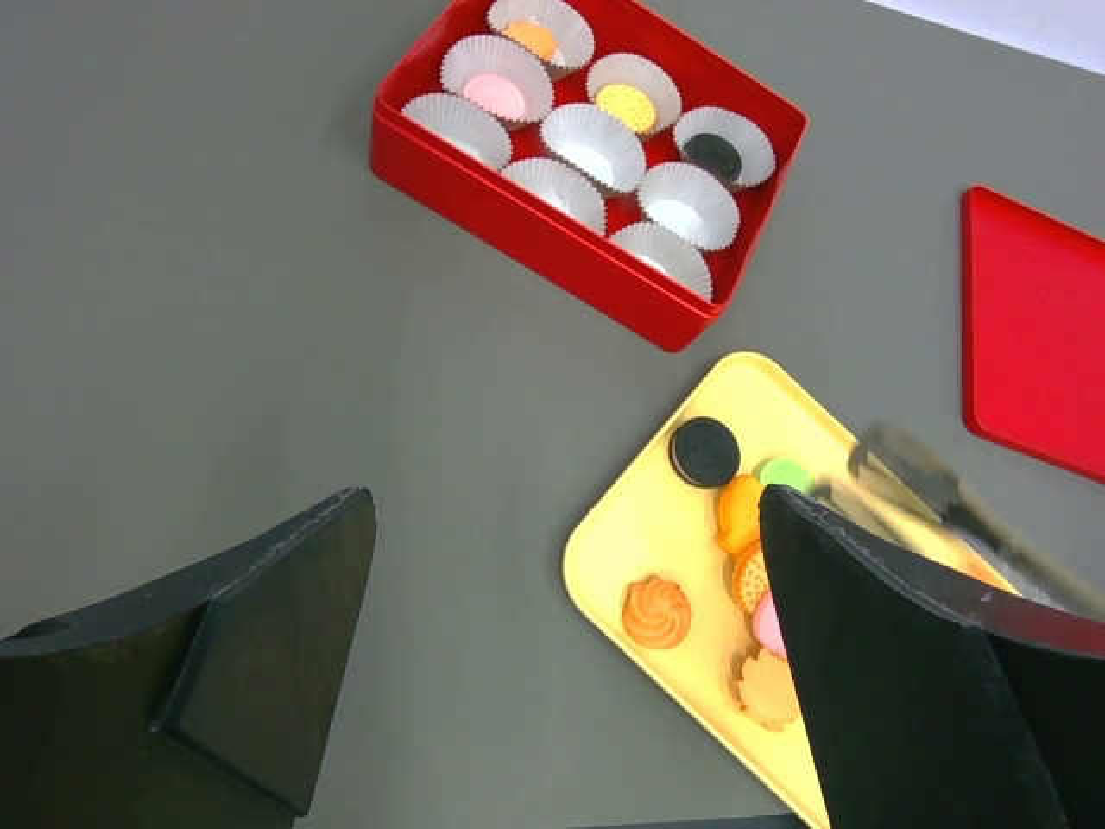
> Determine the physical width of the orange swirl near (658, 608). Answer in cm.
4 cm.
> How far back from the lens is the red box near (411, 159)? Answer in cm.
41 cm.
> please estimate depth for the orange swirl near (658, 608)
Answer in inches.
15 in.
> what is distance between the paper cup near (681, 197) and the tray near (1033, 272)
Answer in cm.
36 cm.
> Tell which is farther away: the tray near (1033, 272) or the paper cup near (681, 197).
The tray.
